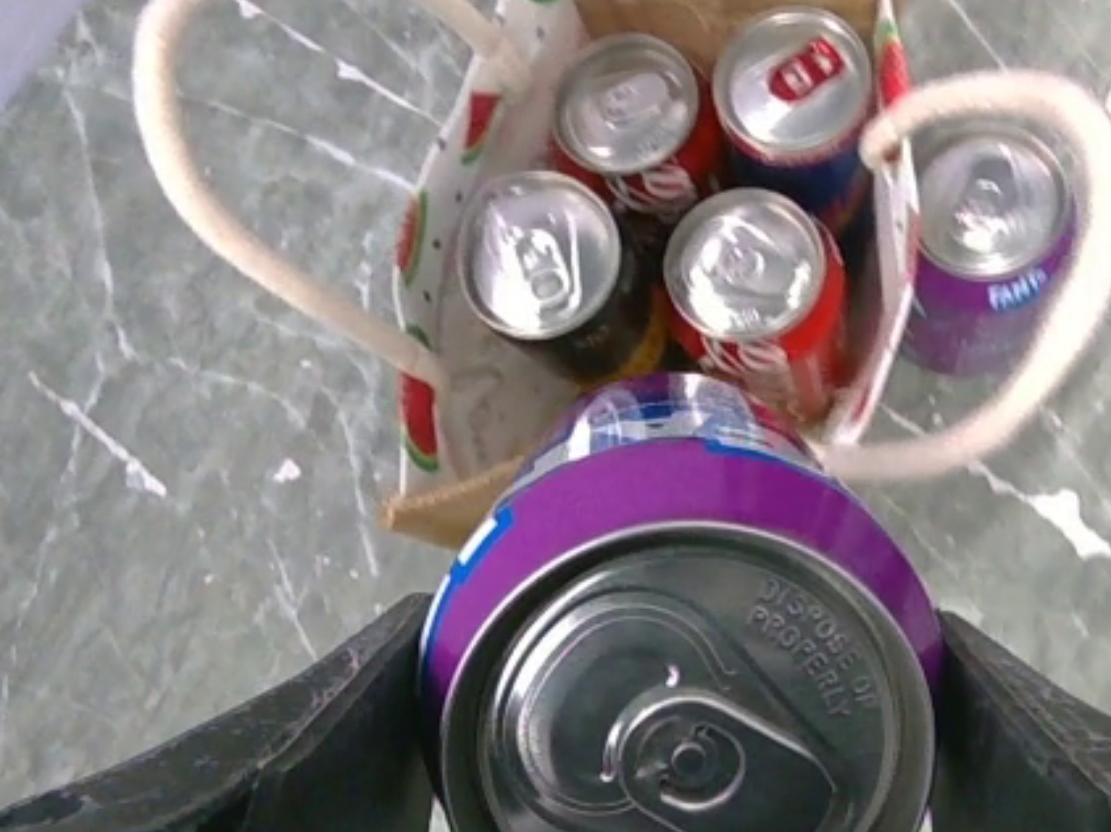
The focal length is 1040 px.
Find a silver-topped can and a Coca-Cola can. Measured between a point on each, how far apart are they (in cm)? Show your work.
Silver-topped can: at (548, 269), depth ≈ 32.6 cm
Coca-Cola can: at (751, 269), depth ≈ 34.9 cm
Offset across the image ≈ 6.5 cm
Depth offset = 34.9 − 32.6 = 2.3 cm
Total distance = √(offset across the image² + depth offset²) = √(6.5² + 2.3²) = 6.9 cm
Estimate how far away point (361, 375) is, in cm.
49.4
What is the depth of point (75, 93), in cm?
54.8
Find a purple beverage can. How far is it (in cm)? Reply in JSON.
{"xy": [683, 643], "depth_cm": 11.3}
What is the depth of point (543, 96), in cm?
37.5
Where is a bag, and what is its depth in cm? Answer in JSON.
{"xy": [477, 401], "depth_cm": 38.7}
